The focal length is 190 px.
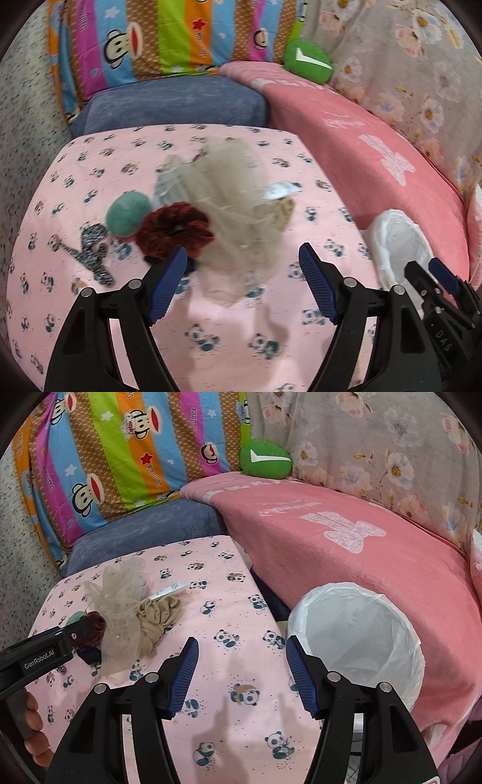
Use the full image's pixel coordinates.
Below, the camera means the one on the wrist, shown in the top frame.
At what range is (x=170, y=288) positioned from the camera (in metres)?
0.08

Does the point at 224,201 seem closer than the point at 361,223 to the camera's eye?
Yes

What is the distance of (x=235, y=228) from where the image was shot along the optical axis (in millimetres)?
196

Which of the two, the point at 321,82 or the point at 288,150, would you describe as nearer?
the point at 288,150

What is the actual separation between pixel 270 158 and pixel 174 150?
0.20 m

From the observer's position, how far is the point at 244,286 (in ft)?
0.68

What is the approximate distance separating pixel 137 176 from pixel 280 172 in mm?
270

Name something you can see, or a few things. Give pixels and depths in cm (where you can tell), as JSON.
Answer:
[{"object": "bin", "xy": [398, 241], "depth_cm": 35.0}, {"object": "pink panda-print table", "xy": [211, 332], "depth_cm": 16.3}, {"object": "teal ball", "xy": [128, 214], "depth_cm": 20.4}, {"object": "speckled hair tie", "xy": [90, 250]}, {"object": "dark red scrunchie", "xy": [174, 229], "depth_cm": 19.0}]

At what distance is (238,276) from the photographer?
21.5cm

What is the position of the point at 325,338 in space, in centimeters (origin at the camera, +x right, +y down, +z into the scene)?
(10.7, 18.2, 16.7)

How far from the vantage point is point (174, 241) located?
175 mm

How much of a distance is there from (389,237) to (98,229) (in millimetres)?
595

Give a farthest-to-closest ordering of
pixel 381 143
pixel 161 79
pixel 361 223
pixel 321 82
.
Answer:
pixel 321 82
pixel 161 79
pixel 381 143
pixel 361 223

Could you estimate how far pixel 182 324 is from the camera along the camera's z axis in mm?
163

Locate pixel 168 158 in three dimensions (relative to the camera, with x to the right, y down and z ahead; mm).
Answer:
(-140, -71, 331)

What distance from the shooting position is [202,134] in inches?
15.93

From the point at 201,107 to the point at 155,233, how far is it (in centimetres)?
53.6

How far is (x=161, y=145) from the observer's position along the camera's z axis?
1.171 feet
